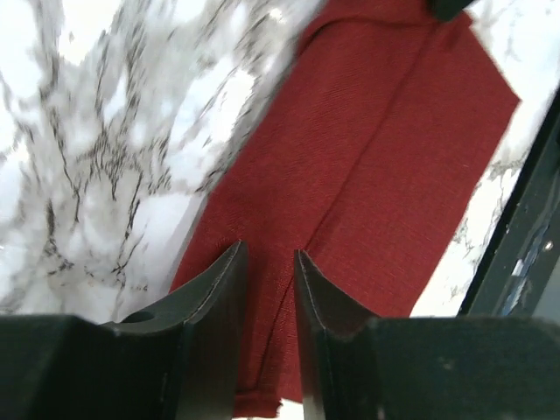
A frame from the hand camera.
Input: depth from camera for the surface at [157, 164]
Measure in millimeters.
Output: 141 mm
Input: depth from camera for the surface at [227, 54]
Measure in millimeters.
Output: 146 mm
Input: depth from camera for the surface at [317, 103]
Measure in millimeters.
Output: 162 mm
